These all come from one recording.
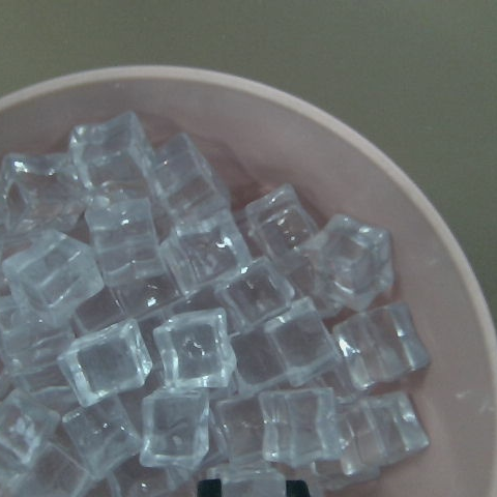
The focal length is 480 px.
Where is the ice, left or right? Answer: left
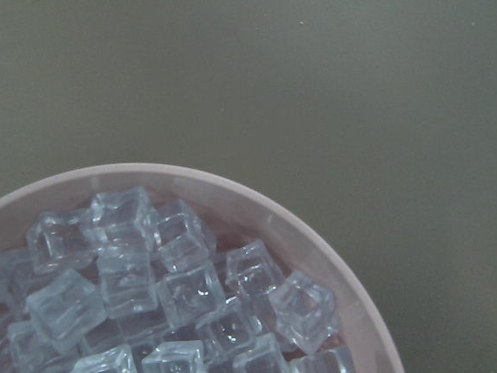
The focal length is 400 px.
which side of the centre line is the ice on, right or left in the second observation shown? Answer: left
